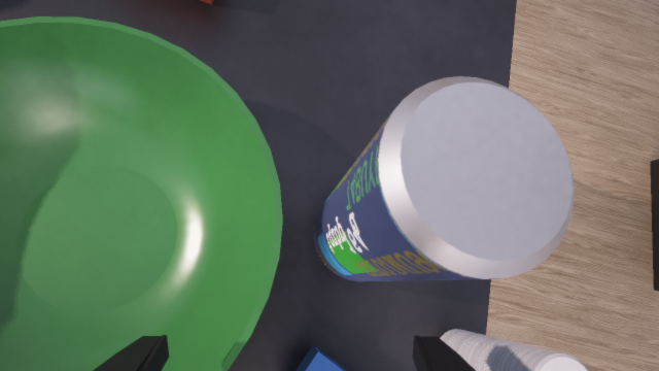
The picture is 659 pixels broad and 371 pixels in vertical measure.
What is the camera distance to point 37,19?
6.43 inches

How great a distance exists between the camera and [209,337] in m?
0.164

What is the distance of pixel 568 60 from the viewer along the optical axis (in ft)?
4.075

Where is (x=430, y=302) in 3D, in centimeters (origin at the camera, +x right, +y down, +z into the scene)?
(5.8, 6.7, 21.6)

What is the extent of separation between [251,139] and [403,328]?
0.132 meters

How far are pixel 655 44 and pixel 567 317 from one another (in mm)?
1035

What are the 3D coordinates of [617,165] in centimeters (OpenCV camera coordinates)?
(89.3, -6.2, 116.9)

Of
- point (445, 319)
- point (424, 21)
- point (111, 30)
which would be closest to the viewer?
point (111, 30)

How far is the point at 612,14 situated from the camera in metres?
1.326

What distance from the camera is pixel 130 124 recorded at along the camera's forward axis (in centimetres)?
20.0

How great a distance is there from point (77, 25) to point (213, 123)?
0.230ft

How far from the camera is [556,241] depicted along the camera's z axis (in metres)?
0.092

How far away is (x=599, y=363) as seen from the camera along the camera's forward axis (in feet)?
3.283

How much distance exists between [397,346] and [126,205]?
0.165 metres

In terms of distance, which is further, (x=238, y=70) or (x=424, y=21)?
(x=424, y=21)

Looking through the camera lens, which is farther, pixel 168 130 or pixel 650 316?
pixel 650 316

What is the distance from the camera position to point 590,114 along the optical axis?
1.201 meters
